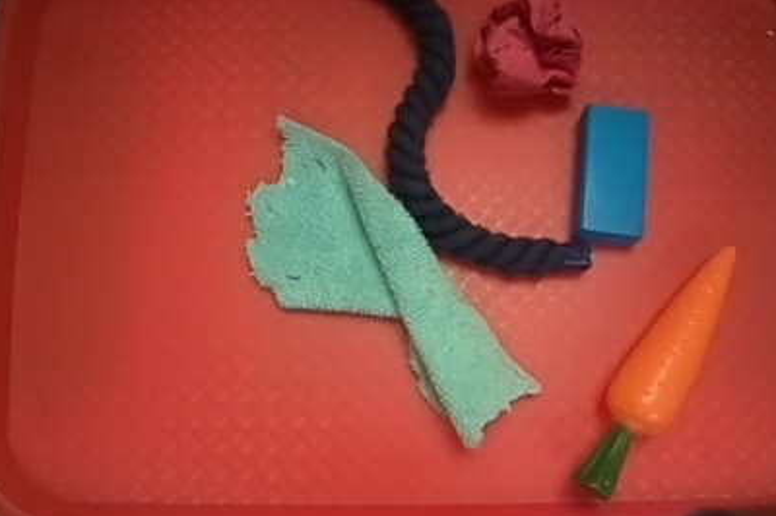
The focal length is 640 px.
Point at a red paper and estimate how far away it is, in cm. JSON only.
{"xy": [528, 47], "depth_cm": 30.2}
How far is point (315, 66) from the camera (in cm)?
31.6
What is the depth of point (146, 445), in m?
0.300
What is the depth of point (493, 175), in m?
0.314
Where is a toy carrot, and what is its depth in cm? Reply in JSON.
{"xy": [668, 361], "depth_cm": 29.0}
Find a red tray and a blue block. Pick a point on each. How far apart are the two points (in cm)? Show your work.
Red tray: pixel (51, 165), depth ≈ 31.1 cm
Blue block: pixel (612, 173), depth ≈ 30.4 cm
Gap in the image plane ≈ 27.6 cm
Depth gap = 31.1 - 30.4 = 0.7 cm
Straight-line distance = sqrt(gap in the image plane^2 + depth gap^2) = sqrt(27.6^2 + 0.7^2) = 27.6 cm
